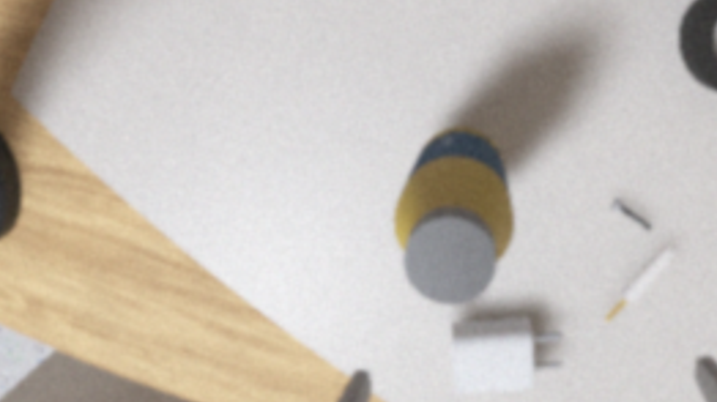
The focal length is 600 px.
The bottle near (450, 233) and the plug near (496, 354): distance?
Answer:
15.3 centimetres
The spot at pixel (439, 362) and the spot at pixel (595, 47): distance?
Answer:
20.1 centimetres
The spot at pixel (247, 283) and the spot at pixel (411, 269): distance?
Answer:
18.7 centimetres
